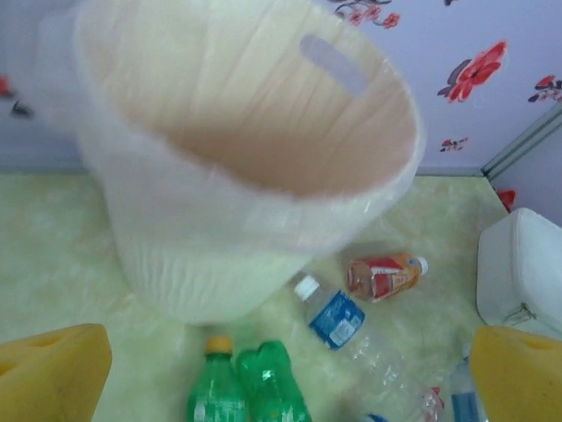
| the bin seen at (249, 162) depth estimate | 47.6 cm. |
| direct distance the bin seen at (249, 162)–pixel (549, 63) | 55.3 cm. |
| depth reading for pixel (375, 337) | 51.1 cm. |
| distance pixel (95, 196) to pixel (555, 96) | 83.5 cm. |
| closer one (pixel (549, 63), pixel (18, 208)) | Pixel (18, 208). |
| pixel (144, 263) camera distance | 30.3 cm. |
| pixel (555, 96) depth from viewpoint | 69.3 cm. |
| d(pixel (144, 263), pixel (189, 273)) | 4.4 cm. |
